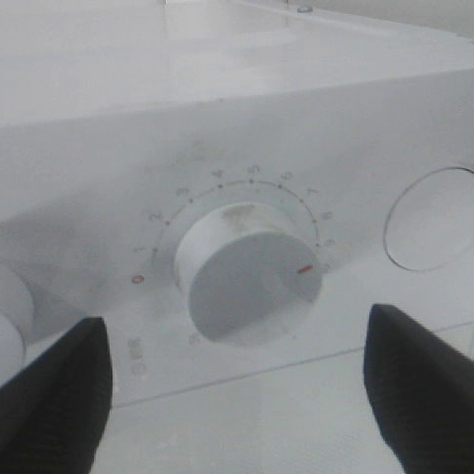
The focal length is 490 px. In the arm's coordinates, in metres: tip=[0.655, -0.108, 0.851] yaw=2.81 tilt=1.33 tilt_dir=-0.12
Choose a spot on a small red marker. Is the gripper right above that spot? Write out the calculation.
Small red marker: pixel (305, 270)
Spot straight below the gripper: (395, 316)
Gap right in the image ≈ -0.010 m
Gap up in the image ≈ 0.013 m
Image right, in the arm's axes = (cos(yaw), sin(yaw)) = (cos(2.81), sin(2.81)) = (-0.946, 0.326)
Image up, in the arm's axes = (-sin(yaw), cos(yaw)) = (-0.326, -0.946)
Move = gap right × image right + gap up × image up = -0.010 × (-0.946, 0.326) + 0.013 × (-0.326, -0.946) = (0.005, -0.016) m
New position = tip + move = (0.655, -0.108) + (0.005, -0.016) = (0.660, -0.124) m
Distance to move = √(0.005² + (-0.016)²) = 0.017 m
Lined up (within 0.02 m)? 0.017 < 0.02, so yes
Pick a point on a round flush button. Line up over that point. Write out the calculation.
Round flush button: pixel (436, 220)
Spot straight below the gripper: (395, 316)
Gap right in the image ≈ -0.023 m (as if seen from straight overhead; perspective puts the point's pixel right of the landing spot)
Gap up in the image ≈ 0.012 m
Image right, in the arm's axes = (cos(yaw), sin(yaw)) = (cos(2.81), sin(2.81)) = (-0.946, 0.326)
Image up, in the arm's axes = (-sin(yaw), cos(yaw)) = (-0.326, -0.946)
Move = gap right × image right + gap up × image up = -0.023 × (-0.946, 0.326) + 0.012 × (-0.326, -0.946) = (0.018, -0.019) m
New position = tip + move = (0.655, -0.108) + (0.018, -0.019) = (0.673, -0.127) m
Distance to move = √(0.018² + (-0.019)²) = 0.026 m
Lined up already (within 0.02 m)? 0.026 ≥ 0.02, so no
